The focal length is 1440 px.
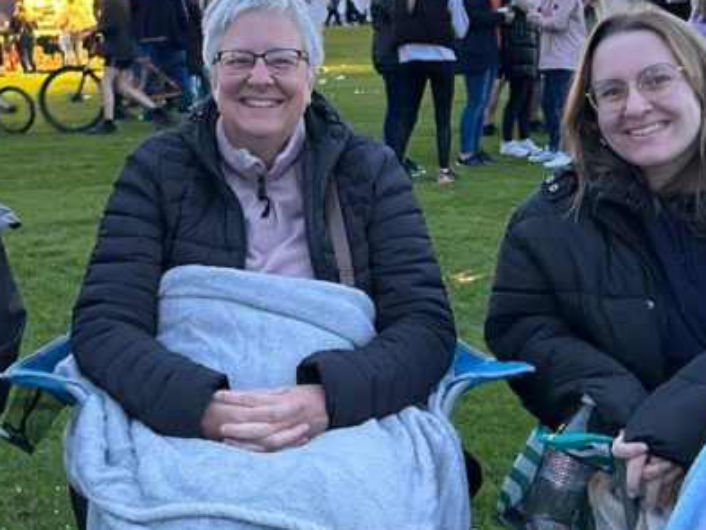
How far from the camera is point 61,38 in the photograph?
23.3m

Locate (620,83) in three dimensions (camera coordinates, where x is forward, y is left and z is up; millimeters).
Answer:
(3055, -554, 375)

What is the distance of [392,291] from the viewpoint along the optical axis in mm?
3033

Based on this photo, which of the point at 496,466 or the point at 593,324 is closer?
the point at 593,324

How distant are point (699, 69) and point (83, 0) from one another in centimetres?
2665

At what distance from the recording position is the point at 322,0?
53.4 meters

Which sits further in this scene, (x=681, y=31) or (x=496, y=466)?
(x=496, y=466)

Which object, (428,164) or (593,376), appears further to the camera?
(428,164)

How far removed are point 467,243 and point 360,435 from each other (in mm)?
5637

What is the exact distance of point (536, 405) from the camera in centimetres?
301

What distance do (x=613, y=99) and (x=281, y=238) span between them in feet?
2.47

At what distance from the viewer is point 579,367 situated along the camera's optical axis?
9.57ft

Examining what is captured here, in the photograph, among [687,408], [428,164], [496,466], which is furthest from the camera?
[428,164]

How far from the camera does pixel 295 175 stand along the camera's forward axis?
3110 millimetres

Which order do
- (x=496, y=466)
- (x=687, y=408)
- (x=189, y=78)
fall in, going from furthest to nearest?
(x=189, y=78)
(x=496, y=466)
(x=687, y=408)

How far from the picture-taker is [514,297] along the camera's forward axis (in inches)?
123

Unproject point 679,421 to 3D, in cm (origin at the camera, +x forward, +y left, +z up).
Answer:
(259, -58, -28)

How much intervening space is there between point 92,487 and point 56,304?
4.48 meters

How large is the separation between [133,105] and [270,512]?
14696 millimetres

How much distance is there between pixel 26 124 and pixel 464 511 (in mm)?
14511

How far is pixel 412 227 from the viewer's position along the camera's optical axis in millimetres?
3117

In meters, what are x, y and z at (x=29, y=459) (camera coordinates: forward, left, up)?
(4.85, 1.10, -0.66)

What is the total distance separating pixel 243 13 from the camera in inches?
123
